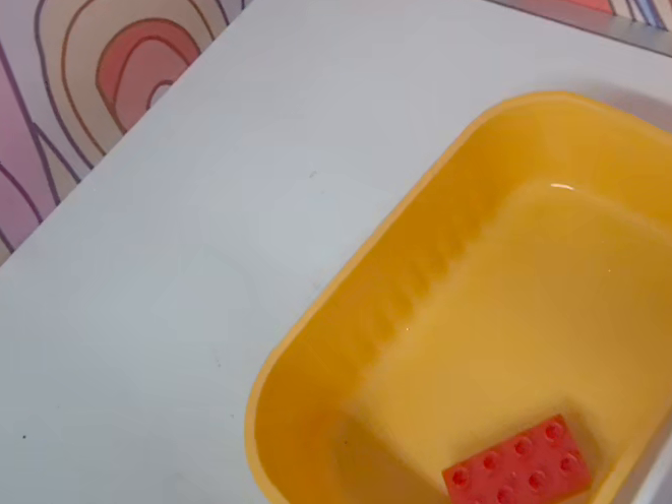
**distance from camera to the yellow-orange plastic tub at pixel 477,249?
A) 141 centimetres
B) 266 centimetres
C) 40 centimetres
D) 75 centimetres**
C

**distance from camera to the spot at pixel 321,479?
A) 36 centimetres
B) 75 centimetres**
A

**distance from camera to the spot at pixel 59,35?
A) 29 centimetres
B) 15 centimetres
C) 115 centimetres
D) 58 centimetres**
D

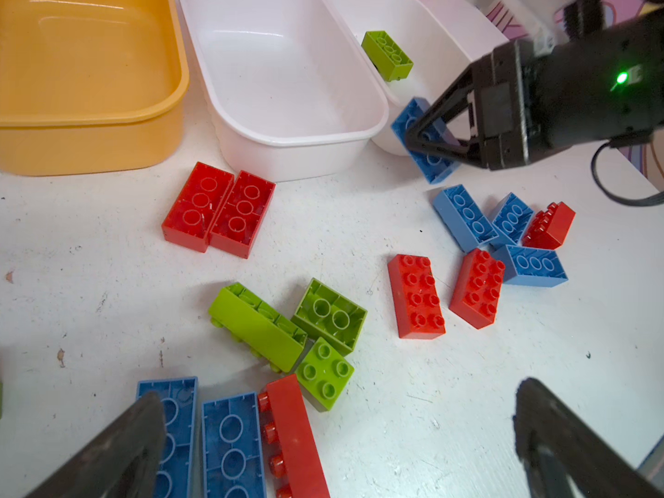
**distance from camera to the spot at pixel 508,387?
A) 28 centimetres
B) 13 centimetres
C) 19 centimetres
D) 9 centimetres**
A

**distance from camera to the spot at pixel 163,38?
A) 127 centimetres
B) 80 centimetres
C) 32 centimetres
D) 51 centimetres**
C

**distance from camera to the spot at pixel 406,232?
A) 14 centimetres
B) 21 centimetres
C) 32 centimetres
D) 9 centimetres**
C

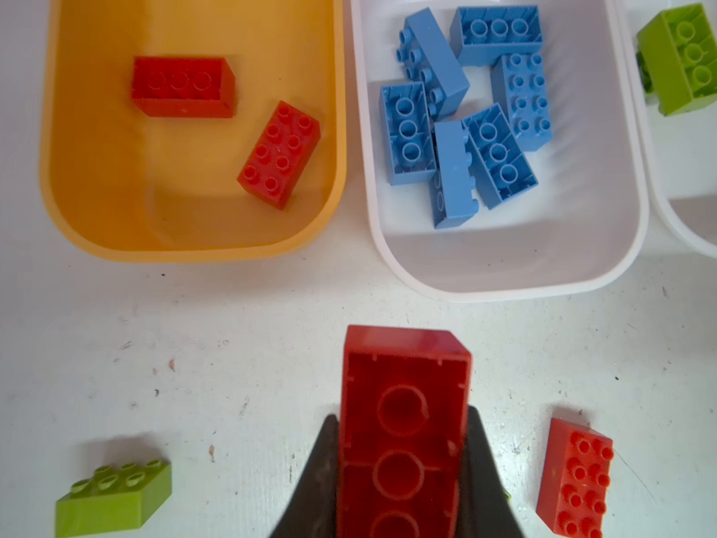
**distance from camera to the red lego at pixel 404,409?
A) 20 centimetres
B) 33 centimetres
C) 13 centimetres
D) 8 centimetres**
D

**distance from camera to the spot at pixel 586,305?
A) 23 centimetres
B) 37 centimetres
C) 14 centimetres**
A

**distance from camera to the spot at pixel 211,314?
A) 7 centimetres
B) 40 centimetres
C) 22 centimetres
D) 12 centimetres**
C

